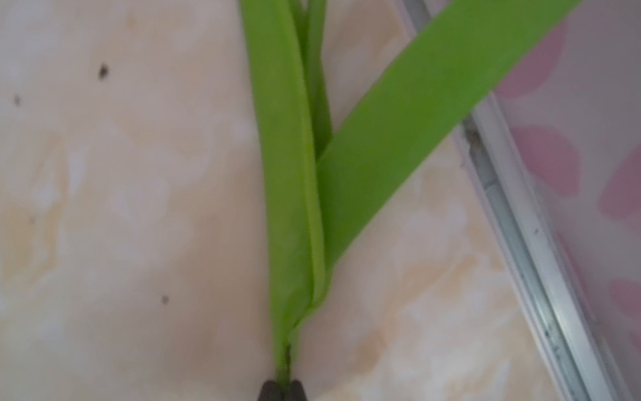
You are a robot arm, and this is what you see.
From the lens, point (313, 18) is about 9.0 cm away.
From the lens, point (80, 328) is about 8.3 cm away.
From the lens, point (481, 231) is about 10.6 cm away.
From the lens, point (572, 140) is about 14.1 cm away.
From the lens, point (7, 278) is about 7.9 cm away.
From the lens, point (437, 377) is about 10.6 cm away.
